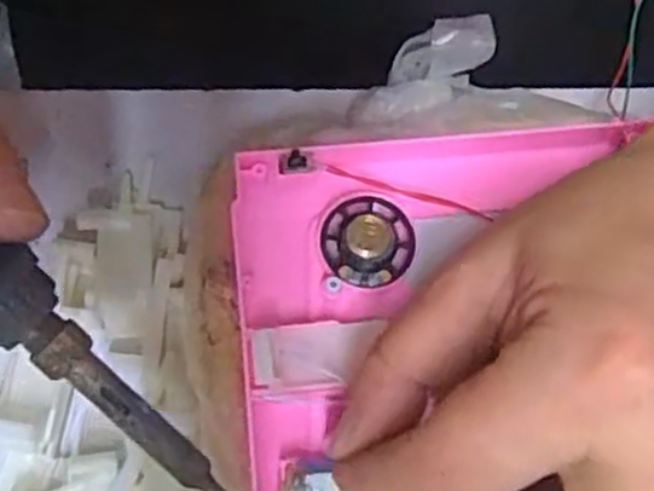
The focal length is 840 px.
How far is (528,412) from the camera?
0.551 ft

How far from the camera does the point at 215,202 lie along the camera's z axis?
10.11 inches

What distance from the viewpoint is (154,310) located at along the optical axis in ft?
0.882

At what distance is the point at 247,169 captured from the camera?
0.252 meters

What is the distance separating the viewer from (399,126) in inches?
10.80

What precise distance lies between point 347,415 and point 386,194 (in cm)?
8.0

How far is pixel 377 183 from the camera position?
0.860 feet

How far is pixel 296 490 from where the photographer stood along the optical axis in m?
0.222

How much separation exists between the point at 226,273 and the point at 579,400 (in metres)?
0.116

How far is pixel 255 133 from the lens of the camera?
31.0 cm

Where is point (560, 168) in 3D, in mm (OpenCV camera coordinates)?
(72, -25, 266)

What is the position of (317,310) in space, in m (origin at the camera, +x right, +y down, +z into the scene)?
(-0.004, 0.019, 0.255)

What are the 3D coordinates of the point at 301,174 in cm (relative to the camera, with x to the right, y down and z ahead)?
(-0.8, -2.2, 25.6)

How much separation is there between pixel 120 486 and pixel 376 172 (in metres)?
0.121

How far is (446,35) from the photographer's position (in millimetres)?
268

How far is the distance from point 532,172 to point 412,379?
9.5 cm
